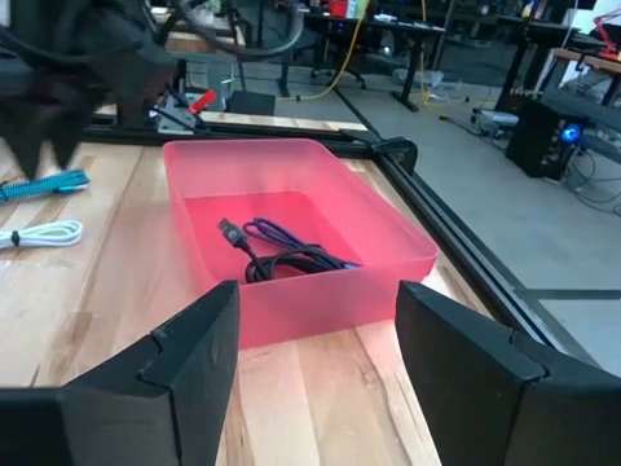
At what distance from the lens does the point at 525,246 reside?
2240mm

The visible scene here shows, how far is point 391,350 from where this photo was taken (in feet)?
1.087

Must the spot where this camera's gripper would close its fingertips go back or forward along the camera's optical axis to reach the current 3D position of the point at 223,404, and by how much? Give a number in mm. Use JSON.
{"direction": "back", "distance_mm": 21}

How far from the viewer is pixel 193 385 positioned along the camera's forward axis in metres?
0.068

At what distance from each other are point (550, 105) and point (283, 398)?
11.695 feet

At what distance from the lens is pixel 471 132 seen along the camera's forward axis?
13.002 feet

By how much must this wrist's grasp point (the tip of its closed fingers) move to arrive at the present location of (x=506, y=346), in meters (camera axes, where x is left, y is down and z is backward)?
(-0.029, 0.000, 0.037)

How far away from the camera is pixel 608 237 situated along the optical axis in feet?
8.143

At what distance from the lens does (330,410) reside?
10.86 inches

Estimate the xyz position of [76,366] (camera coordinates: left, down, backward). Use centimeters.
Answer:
(15.5, 8.9, -27.1)

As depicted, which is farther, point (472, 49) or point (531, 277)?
point (472, 49)

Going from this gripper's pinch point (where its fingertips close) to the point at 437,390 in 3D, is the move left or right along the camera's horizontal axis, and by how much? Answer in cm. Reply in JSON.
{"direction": "right", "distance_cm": 2.1}

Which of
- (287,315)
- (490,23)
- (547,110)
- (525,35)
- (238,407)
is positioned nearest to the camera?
(238,407)

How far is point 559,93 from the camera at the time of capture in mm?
3482

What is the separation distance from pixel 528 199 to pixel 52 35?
2.968 m

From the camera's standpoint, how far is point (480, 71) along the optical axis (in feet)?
15.936

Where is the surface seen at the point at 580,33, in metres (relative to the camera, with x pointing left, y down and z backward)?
(-2.176, -1.615, -3.519)

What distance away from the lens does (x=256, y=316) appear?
0.948ft

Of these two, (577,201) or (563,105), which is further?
(563,105)

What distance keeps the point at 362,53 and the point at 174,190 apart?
5.037m

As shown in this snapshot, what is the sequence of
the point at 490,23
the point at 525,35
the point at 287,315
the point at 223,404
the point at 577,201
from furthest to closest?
1. the point at 490,23
2. the point at 525,35
3. the point at 577,201
4. the point at 287,315
5. the point at 223,404

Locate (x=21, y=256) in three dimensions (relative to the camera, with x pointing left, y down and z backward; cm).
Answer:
(25.3, 2.1, -35.4)

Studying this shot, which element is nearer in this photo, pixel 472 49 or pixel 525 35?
pixel 525 35

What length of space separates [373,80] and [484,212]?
316.6 centimetres

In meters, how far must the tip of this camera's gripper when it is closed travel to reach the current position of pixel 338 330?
0.239

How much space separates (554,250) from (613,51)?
6.201 feet

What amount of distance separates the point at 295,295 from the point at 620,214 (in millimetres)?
3225
